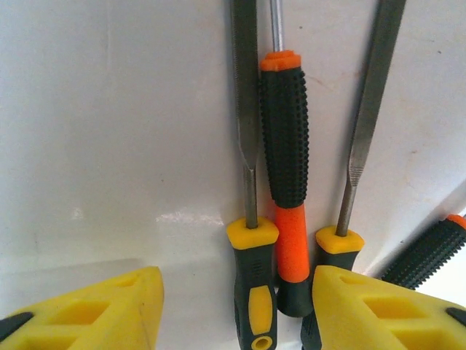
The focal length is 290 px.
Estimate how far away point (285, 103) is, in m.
0.08
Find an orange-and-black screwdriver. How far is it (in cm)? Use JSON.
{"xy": [284, 100], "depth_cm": 7.9}
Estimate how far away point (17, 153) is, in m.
0.08
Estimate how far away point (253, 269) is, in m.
0.10
